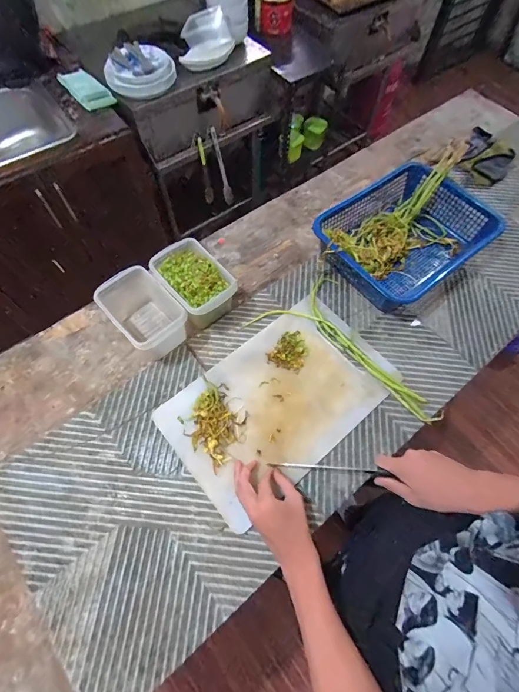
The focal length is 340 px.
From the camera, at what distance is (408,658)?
1.132 ft

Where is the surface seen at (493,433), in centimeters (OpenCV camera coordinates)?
(109.0, 40.9, 158.7)

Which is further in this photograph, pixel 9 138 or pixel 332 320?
pixel 9 138

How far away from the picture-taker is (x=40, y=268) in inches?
50.56

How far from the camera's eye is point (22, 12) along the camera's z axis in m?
1.089

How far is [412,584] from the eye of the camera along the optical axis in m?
0.384

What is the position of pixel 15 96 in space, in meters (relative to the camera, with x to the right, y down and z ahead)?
(-0.848, -0.866, 1.184)

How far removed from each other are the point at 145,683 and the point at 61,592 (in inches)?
6.63

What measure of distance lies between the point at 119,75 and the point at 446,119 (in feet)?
3.380

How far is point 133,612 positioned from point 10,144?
1628 mm

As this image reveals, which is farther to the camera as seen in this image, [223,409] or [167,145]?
[167,145]

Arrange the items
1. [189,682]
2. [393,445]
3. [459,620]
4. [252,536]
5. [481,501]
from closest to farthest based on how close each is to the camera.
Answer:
[459,620]
[481,501]
[252,536]
[393,445]
[189,682]

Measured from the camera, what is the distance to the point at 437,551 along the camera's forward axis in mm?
375

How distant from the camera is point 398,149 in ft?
3.060

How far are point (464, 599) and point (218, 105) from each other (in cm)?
140.6

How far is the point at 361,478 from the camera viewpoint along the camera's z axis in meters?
0.559

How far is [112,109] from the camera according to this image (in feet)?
3.619

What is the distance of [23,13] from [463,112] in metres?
1.421

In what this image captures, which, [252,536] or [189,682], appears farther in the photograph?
[189,682]

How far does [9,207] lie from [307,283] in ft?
3.459

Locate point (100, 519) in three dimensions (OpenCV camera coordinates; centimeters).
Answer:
(-24.7, 27.0, 53.1)

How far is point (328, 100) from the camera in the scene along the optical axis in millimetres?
1657

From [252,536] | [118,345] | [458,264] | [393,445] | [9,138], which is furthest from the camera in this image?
[9,138]
